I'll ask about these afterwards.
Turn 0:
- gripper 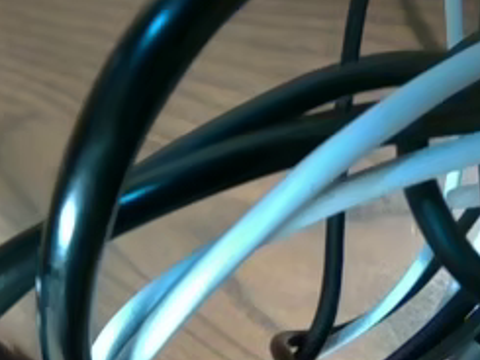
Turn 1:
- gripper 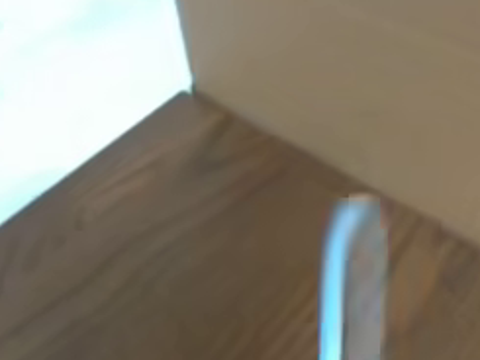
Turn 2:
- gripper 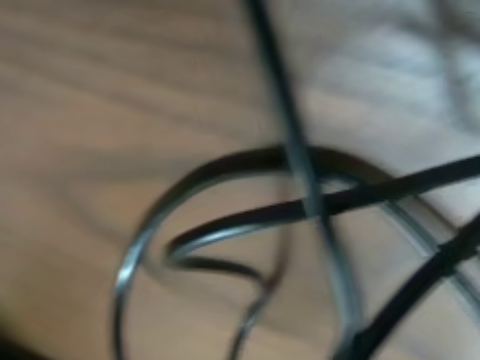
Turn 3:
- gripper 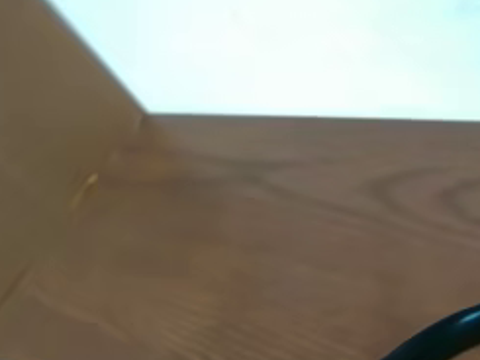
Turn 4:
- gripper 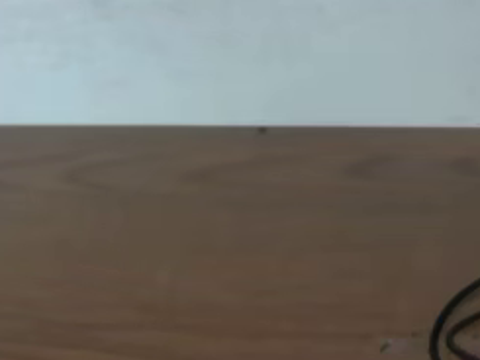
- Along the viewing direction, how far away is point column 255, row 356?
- 34.3 centimeters
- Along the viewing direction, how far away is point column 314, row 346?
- 34.5 centimeters
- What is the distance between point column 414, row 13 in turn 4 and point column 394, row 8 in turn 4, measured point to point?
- 1.8 centimeters
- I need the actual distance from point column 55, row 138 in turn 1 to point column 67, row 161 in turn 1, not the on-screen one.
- 3.0 centimeters
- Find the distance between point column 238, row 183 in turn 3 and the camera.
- 83.4 centimeters
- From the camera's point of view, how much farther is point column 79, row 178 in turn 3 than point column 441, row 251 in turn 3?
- 46.0 centimeters
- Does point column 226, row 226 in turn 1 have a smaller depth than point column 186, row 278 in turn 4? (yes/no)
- No
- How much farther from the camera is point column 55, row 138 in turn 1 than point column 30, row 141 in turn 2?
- 41.2 centimeters
